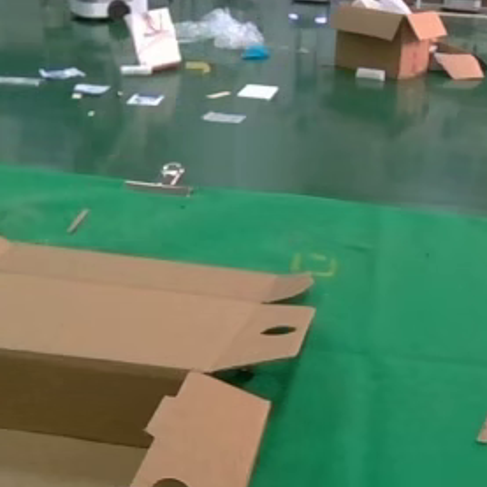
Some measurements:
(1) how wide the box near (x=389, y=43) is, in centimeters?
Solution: Around 32.4 cm, I'd say.
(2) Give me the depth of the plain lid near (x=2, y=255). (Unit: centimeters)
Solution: 58.6 cm, roughly.
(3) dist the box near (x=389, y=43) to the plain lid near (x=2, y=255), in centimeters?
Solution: Straight line: 352.9 cm.
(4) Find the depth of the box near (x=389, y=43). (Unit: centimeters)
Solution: About 392.4 cm from the camera.
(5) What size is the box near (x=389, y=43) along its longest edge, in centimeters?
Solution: That's around 54.7 cm.
